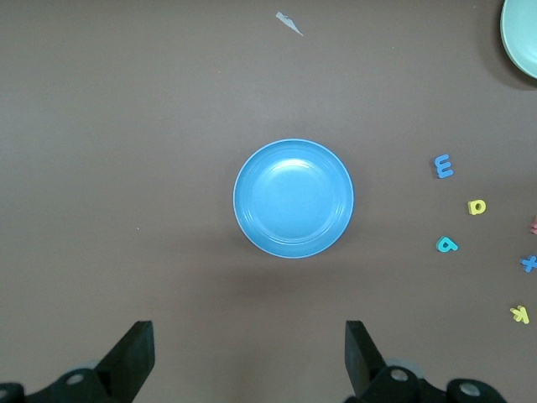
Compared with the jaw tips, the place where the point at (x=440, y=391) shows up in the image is lower.
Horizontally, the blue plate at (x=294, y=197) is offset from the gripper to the right.
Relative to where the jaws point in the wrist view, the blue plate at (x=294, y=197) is 1.6 inches up.
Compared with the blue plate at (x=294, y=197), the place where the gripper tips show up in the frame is lower.
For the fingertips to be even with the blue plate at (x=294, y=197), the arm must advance 15.6 inches.
